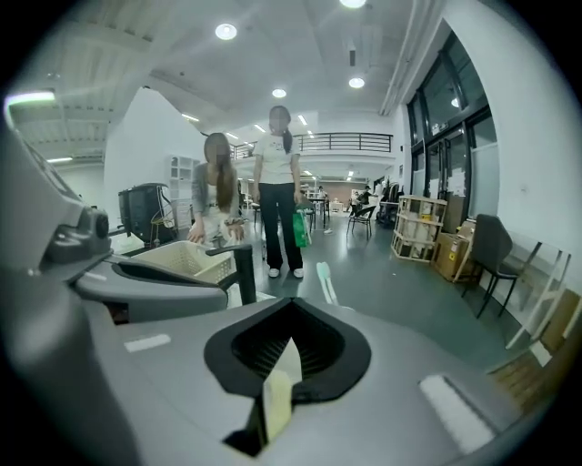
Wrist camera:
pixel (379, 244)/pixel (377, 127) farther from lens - pixel (377, 127)
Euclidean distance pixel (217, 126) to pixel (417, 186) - 8.22 meters
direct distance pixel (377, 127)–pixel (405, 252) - 5.00 meters
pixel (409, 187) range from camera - 3.38 meters
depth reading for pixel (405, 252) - 1.61 meters
